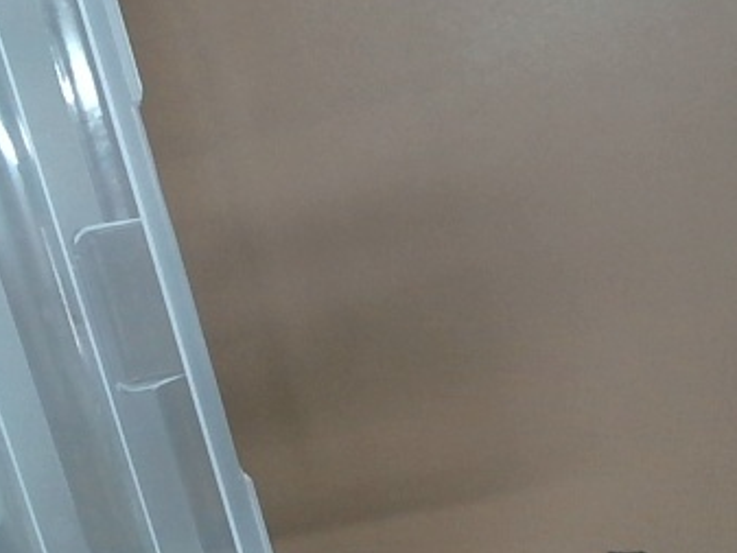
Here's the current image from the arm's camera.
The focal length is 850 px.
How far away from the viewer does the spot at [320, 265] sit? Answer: 23.6 in
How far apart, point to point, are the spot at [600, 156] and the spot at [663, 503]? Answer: 10.3 in
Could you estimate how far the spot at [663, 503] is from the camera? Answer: 24.1 in
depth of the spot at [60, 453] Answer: 23.5 in
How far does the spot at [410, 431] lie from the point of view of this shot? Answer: 24.4 in
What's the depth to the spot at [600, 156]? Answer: 22.2 in
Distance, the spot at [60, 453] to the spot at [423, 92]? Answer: 13.9 in
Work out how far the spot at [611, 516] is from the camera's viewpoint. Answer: 24.4 in
